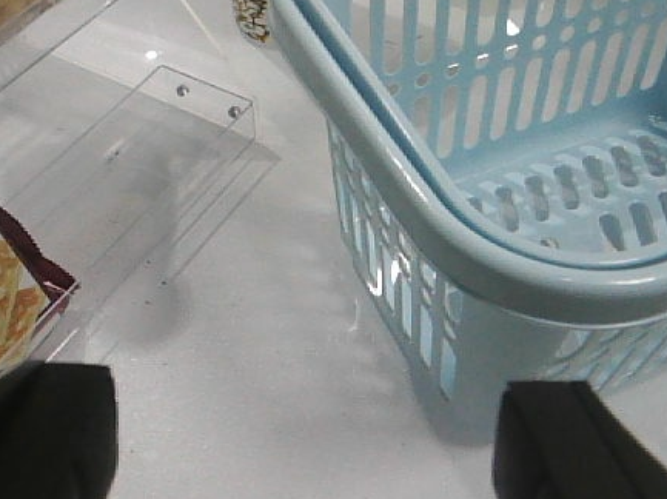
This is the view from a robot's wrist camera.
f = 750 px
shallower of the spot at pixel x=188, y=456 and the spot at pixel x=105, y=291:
The spot at pixel x=188, y=456.
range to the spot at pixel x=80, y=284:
446 millimeters.
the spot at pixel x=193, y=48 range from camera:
584 millimeters.
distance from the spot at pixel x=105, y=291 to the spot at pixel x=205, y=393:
93 millimeters.
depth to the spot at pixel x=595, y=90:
505 millimeters.
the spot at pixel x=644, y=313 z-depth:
232 millimeters.
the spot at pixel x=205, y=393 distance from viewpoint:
402 millimeters.
